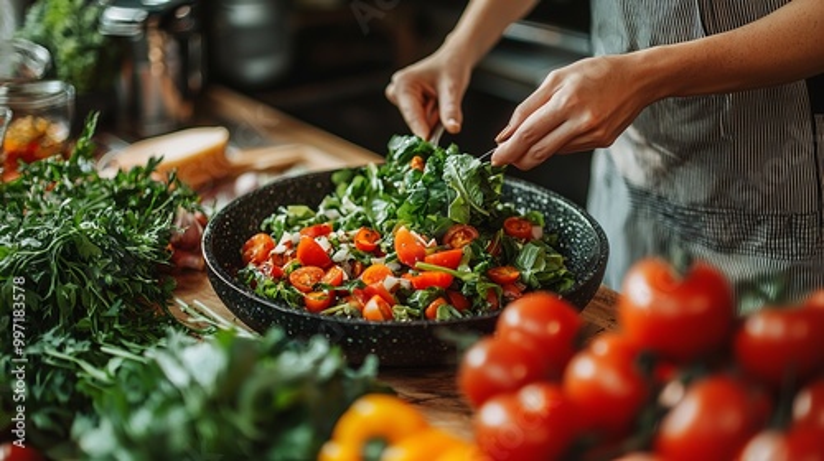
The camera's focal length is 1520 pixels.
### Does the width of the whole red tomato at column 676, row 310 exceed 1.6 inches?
yes

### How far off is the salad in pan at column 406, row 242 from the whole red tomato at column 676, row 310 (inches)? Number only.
14.1

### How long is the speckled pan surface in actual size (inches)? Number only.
12.1

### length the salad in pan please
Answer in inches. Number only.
9.8

